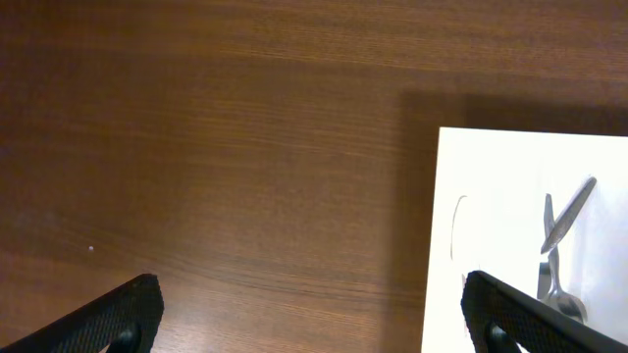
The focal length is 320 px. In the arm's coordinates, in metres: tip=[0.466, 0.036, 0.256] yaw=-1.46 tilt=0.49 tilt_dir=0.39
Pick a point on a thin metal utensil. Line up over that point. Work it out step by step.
Thin metal utensil: pixel (567, 217)
Spot straight below the gripper: (347, 211)
Gap right in the picture ≈ 0.226 m
Gap up in the picture ≈ -0.001 m
Picture right, in the arm's axes = (cos(yaw), sin(yaw)) = (cos(-1.46), sin(-1.46)) = (0.111, -0.994)
Picture up, in the arm's axes = (-sin(yaw), cos(yaw)) = (0.994, 0.111)
Move = gap right × picture right + gap up × picture up = 0.226 × (0.111, -0.994) + (-0.001) × (0.994, 0.111) = (0.024, -0.225) m
New position = tip + move = (0.466, 0.036) + (0.024, -0.225) = (0.490, -0.189) m
Distance to move = √(0.024² + (-0.225)²) = 0.226 m
Already lined up (within 0.02 m)? 0.226 ≥ 0.02, so no
